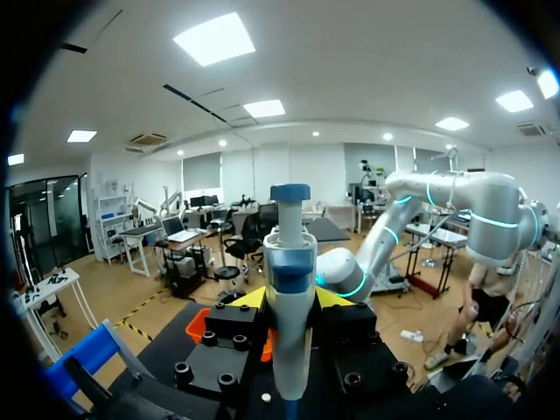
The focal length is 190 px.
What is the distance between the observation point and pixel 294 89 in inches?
83.19

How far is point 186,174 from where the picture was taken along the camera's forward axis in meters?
5.332

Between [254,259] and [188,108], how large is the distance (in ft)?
9.149

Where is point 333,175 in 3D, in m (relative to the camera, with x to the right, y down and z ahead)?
(1.269, -1.225, 5.048)

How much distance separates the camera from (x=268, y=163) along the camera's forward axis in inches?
198.50

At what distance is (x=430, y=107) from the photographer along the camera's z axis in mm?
1942

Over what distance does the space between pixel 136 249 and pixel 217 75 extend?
432.8cm

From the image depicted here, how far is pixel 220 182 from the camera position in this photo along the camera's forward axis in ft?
17.369

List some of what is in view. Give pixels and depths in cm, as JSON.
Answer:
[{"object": "pipette", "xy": [291, 289], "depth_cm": 8.2}]

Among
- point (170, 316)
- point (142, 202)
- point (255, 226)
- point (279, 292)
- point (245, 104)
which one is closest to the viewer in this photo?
point (279, 292)

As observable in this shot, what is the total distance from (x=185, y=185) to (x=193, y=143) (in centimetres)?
209.4

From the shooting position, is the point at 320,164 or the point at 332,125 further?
the point at 320,164

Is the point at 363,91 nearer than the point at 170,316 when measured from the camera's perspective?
No

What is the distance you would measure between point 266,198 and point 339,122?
2876 millimetres

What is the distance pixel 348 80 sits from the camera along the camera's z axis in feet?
5.767

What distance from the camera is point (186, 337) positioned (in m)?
0.519

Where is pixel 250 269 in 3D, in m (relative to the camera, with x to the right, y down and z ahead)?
(-0.593, 0.796, 2.784)

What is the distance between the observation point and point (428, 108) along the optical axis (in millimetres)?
1989
